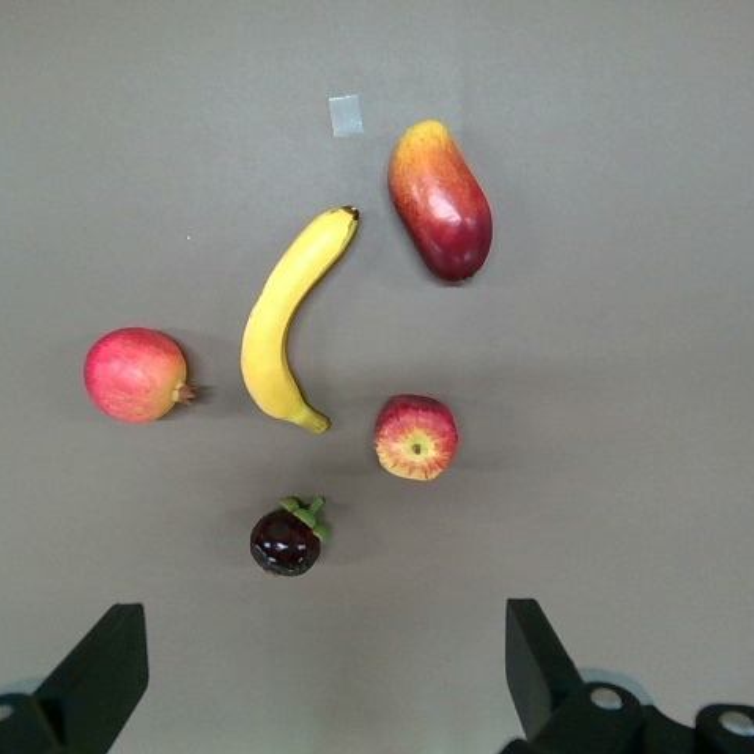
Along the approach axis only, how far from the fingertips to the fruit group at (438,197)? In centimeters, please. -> 30.1 cm
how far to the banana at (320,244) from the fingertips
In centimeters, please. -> 35.9 cm
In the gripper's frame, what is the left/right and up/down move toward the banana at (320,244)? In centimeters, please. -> left 2.8 cm; up 14.4 cm
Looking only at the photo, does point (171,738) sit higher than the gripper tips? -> no
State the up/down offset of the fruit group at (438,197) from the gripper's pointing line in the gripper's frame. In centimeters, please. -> up 17.4 cm
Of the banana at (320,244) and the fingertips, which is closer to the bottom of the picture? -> the fingertips
